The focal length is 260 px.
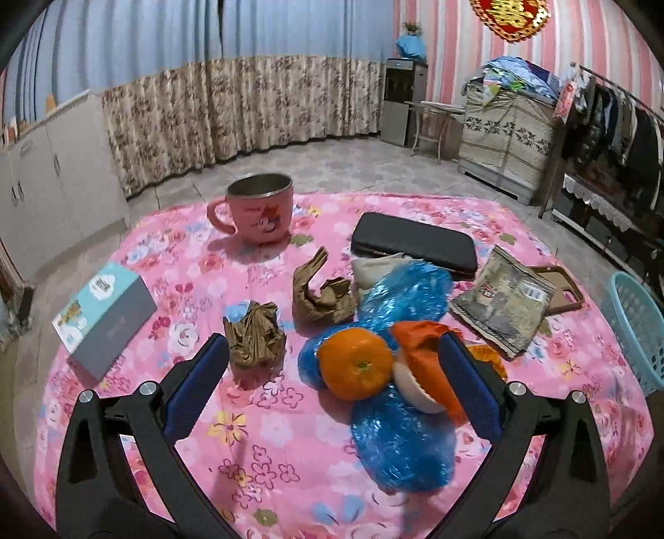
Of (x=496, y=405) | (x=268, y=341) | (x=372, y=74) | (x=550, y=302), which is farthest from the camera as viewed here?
(x=372, y=74)

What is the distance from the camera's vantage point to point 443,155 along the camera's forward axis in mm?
2320

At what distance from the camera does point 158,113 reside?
139.2 centimetres

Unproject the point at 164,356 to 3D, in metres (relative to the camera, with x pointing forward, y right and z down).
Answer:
(0.181, -0.148, 0.082)

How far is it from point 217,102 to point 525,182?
2540 millimetres

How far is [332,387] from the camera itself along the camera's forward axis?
0.147 m

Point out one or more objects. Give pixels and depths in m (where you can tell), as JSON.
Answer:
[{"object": "grey-teal box", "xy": [104, 313]}, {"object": "pink mug", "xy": [257, 207], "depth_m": 0.261}, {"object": "black case", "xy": [415, 243], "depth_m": 0.290}, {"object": "pink floral tablecloth", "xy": [266, 440], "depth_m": 0.139}]

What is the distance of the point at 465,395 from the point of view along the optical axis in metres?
0.076

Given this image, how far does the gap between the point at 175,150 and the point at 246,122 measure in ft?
2.193

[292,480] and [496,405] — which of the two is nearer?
[496,405]

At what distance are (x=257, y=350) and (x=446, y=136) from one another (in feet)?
9.099

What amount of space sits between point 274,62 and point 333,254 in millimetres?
2337

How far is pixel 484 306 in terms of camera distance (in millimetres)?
219

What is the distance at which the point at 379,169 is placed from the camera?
74.30 inches

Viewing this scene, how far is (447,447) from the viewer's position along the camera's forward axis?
0.116 meters

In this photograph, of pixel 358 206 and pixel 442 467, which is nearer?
pixel 442 467

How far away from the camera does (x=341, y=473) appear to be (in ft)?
0.400

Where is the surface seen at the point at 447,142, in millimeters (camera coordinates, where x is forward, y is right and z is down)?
(2252, 1189, -1250)
